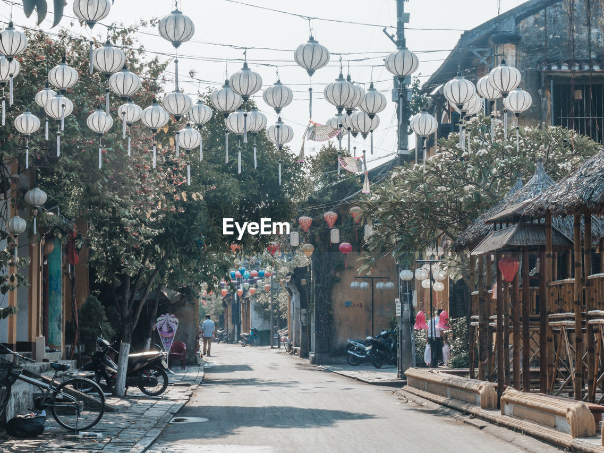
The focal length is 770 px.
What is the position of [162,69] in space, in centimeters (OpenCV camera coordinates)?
(-305, -344, 1676)

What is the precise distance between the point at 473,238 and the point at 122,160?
22.7ft

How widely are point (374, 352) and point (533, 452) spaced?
19.0m

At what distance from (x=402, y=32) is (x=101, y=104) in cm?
1005

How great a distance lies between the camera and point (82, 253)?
24.2 metres

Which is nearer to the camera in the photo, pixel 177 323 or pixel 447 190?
pixel 447 190

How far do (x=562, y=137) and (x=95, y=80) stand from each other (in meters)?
11.3

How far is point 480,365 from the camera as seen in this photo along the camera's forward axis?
15.6 m

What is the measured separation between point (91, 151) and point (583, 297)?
30.5ft

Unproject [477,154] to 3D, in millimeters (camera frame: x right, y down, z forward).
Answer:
(4233, -1731, 18448)

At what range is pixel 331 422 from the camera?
12.8 m

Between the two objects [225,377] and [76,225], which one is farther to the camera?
[225,377]

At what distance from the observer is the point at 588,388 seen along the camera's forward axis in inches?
414

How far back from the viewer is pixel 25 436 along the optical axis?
10.8m

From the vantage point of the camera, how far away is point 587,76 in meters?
22.7

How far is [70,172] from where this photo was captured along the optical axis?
1311 centimetres

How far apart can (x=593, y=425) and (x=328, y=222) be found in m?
19.5

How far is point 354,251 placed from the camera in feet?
115

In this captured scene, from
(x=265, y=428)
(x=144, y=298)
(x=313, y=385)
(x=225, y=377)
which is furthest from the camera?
(x=225, y=377)

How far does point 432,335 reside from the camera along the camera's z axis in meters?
24.2

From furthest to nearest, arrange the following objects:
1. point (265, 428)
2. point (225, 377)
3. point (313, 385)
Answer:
point (225, 377), point (313, 385), point (265, 428)

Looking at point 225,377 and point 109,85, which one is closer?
point 109,85

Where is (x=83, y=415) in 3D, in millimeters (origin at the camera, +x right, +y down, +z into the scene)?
(-3828, 3298, 13424)
